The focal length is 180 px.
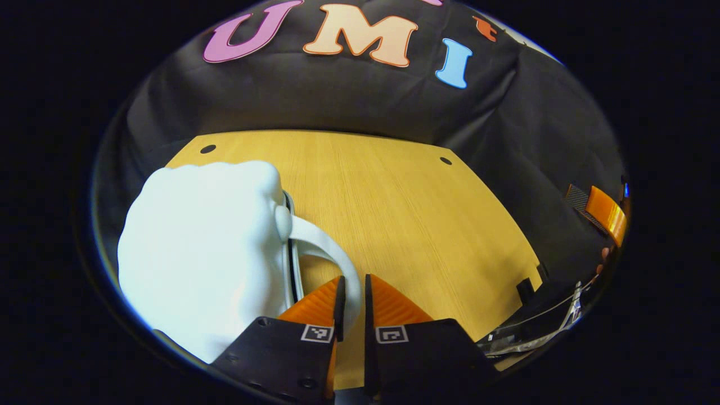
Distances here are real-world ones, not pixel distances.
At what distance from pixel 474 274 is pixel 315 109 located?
0.688 meters

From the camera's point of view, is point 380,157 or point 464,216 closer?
point 464,216

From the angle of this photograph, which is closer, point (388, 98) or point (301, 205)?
point (301, 205)

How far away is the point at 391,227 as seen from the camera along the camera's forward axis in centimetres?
33.4

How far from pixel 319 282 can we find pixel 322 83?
60.0cm

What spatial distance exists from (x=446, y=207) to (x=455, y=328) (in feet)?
1.346

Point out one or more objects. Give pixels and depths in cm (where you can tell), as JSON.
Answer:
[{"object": "dark fixture", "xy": [534, 326]}, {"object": "pale mint suitcase", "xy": [202, 247]}, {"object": "wooden table", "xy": [405, 208], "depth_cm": 38.5}]

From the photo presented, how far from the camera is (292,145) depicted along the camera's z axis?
483 millimetres

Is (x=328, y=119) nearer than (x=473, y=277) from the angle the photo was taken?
No

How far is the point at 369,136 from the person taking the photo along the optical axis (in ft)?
2.110

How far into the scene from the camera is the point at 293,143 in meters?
0.491

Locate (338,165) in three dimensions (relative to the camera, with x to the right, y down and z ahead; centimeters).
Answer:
(-5.4, -11.9, 45.0)

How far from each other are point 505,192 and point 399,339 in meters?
1.004

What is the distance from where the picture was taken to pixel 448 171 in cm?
59.0

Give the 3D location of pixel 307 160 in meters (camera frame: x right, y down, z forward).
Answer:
(-0.135, -0.134, 0.439)

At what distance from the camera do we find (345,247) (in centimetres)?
27.9

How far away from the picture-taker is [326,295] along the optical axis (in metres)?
0.113

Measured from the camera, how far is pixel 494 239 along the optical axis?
380mm
